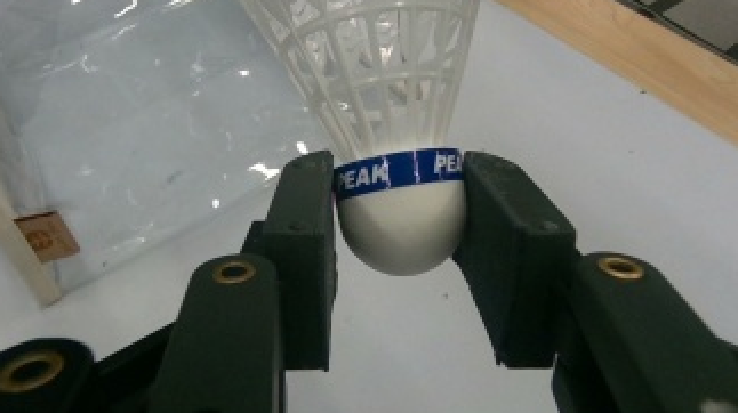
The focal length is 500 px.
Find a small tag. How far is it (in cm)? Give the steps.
Position in the image: (51, 236)
Opposite edges: (31, 245), (64, 224)
Size in pixels = sqrt((64 - 31)^2 + (245 - 224)^2) = 39 px
Physical size ≈ 1.8 cm
Distance = focal length * physical size / size in pixels = 500 * 1.8 / 39 = 23.1 cm
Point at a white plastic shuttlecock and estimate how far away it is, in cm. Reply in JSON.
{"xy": [389, 81], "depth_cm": 9.8}
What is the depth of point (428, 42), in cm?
9.8
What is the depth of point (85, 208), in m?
0.287
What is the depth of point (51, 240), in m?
0.230
